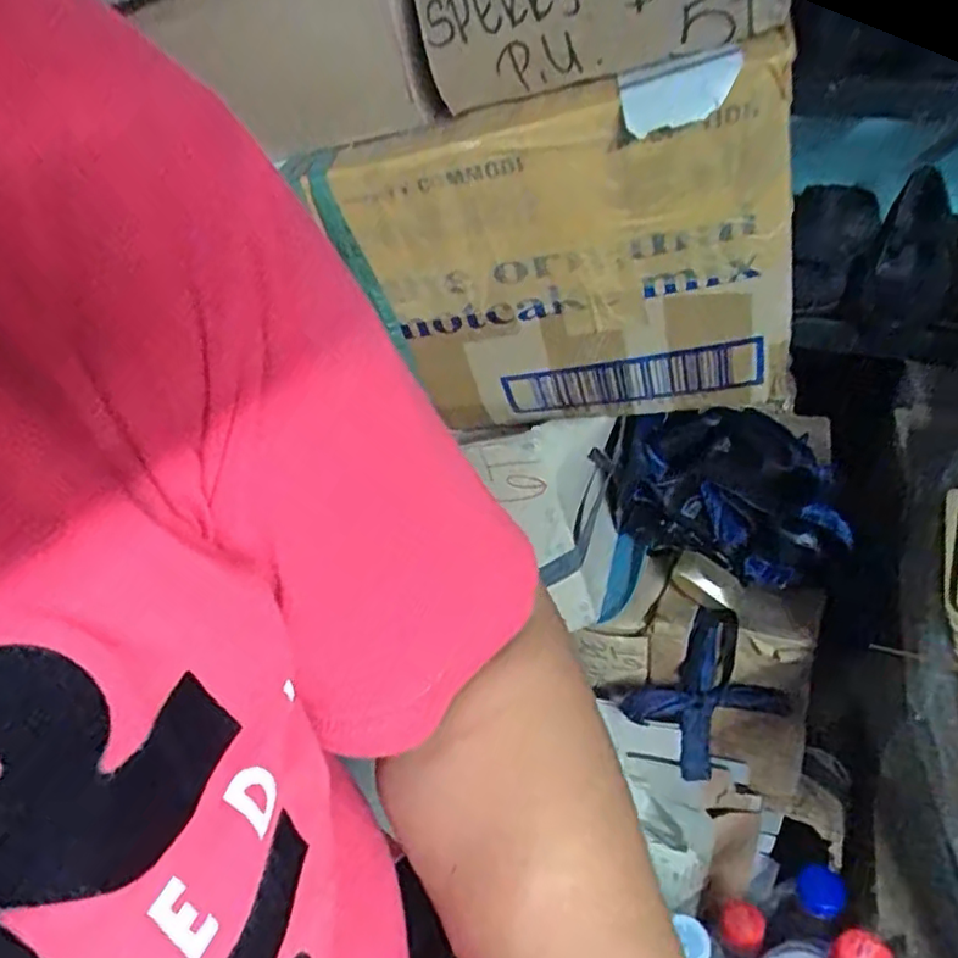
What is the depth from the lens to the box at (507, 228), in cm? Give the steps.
Opposite edges: (282, 171), (790, 171)
Physical span parallel to the image plane ~ 29.6 cm
Span in the image = 790 - 282 = 508 px
Focal length ~ 730 px
Depth = focal length * physical span / span in the image = 730 * 29.6 / 508 = 42.5 cm
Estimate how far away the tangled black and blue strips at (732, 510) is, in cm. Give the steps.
Opposite edges: (614, 516), (844, 518)
Physical span parallel to the image plane ~ 16.8 cm
Span in the image = sqrt((844 - 614)**2 + (518 - 516)**2) = 230 px
Depth = focal length * physical span / span in the image = 730 * 16.8 / 230 = 53.3 cm
